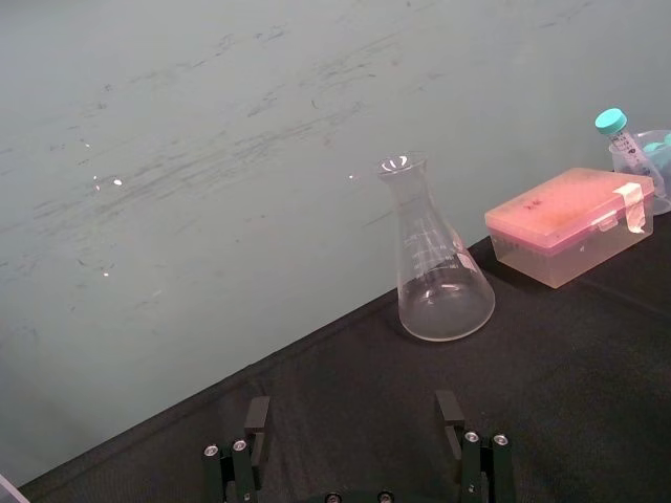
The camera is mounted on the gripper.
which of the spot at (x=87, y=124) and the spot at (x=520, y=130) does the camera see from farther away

The spot at (x=520, y=130)

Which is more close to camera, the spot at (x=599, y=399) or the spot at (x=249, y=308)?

The spot at (x=599, y=399)

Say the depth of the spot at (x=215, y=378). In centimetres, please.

65.5 centimeters

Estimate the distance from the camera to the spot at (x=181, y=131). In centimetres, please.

54.1 centimeters

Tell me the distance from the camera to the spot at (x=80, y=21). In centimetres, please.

48.2 centimeters

